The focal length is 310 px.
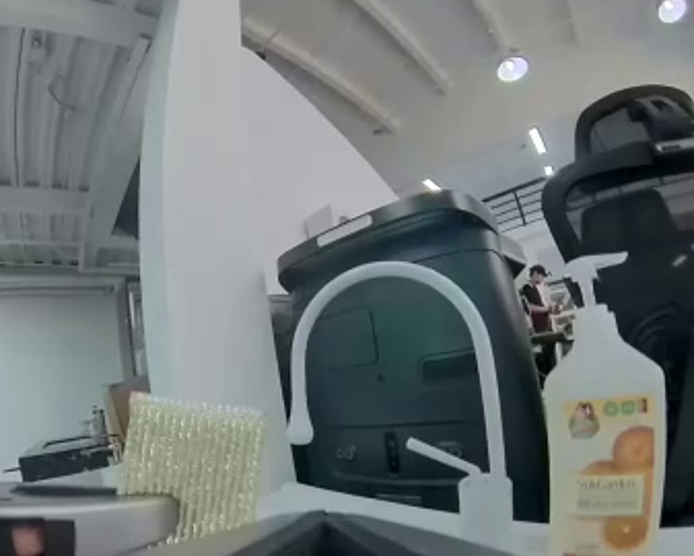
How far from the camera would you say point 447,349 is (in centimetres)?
54.7

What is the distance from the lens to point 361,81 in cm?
434.2

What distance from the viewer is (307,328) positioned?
12.98 inches

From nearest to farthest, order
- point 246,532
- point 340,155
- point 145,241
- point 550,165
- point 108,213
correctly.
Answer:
1. point 246,532
2. point 145,241
3. point 108,213
4. point 340,155
5. point 550,165

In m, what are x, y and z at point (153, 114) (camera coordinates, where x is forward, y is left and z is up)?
(0.743, 0.495, 0.461)

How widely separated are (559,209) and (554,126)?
6.050m

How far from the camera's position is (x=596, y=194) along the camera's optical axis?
0.508 m

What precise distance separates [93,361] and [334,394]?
3.413 metres

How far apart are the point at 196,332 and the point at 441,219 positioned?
519 mm

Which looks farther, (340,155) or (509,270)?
(340,155)

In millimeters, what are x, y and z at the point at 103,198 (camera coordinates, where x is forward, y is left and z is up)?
(2089, 1834, 713)

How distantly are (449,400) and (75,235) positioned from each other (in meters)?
3.632

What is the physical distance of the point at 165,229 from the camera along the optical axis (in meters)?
0.588

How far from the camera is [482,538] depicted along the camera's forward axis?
224 millimetres

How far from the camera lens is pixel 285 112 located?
2.563 metres

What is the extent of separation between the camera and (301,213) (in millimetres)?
2316

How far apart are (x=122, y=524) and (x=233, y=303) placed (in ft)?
1.868

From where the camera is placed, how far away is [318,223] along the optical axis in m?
2.297

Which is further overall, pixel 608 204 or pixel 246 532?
pixel 608 204

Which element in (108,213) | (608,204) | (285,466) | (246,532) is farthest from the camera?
(108,213)

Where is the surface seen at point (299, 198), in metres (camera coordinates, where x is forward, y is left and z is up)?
(2.349, 0.344, 0.593)

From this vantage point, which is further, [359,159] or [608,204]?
[359,159]

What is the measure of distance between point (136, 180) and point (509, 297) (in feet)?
8.128
